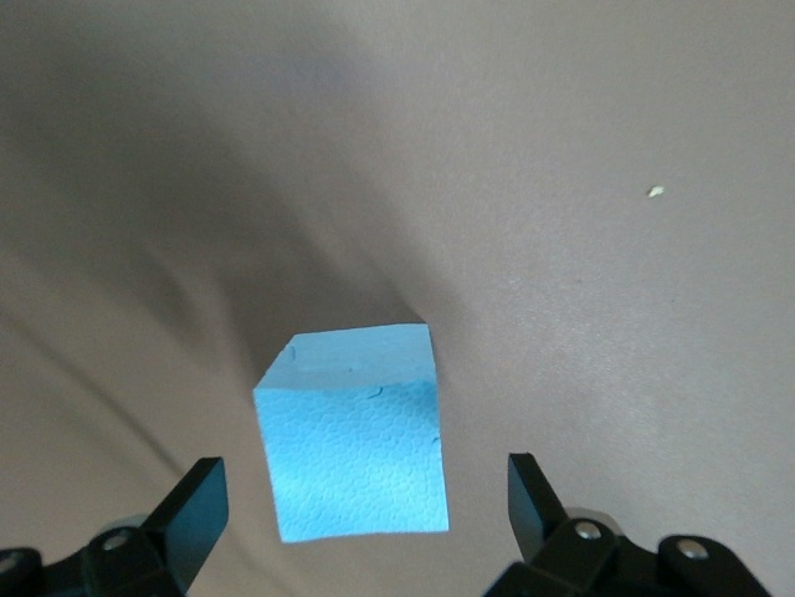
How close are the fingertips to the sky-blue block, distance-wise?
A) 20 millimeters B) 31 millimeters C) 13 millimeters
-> B
